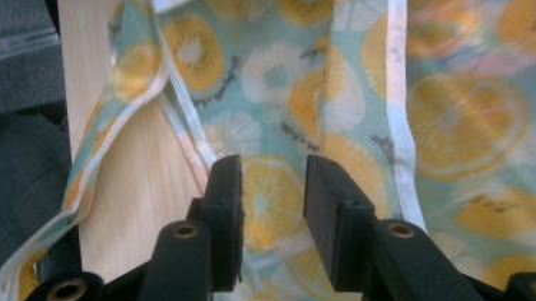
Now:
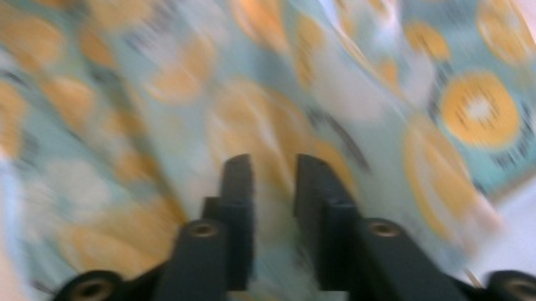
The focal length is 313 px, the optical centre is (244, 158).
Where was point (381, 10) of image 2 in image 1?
out of view
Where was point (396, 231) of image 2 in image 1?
on the gripper
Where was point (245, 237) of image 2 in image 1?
on the gripper
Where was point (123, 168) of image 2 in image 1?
hidden
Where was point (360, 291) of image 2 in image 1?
on the gripper
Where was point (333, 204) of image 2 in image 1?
on the gripper
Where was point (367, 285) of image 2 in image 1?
on the gripper
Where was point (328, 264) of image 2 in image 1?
on the gripper
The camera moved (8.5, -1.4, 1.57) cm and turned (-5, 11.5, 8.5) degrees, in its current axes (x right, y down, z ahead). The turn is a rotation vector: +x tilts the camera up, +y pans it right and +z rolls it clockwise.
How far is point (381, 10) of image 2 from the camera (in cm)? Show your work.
Same point in image 1: out of view, so can't triangulate
Depth ≈ 17.7 cm
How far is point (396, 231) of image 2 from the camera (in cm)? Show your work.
Same point in image 1: it moves with the camera, so can't triangulate
Depth ≈ 7.3 cm
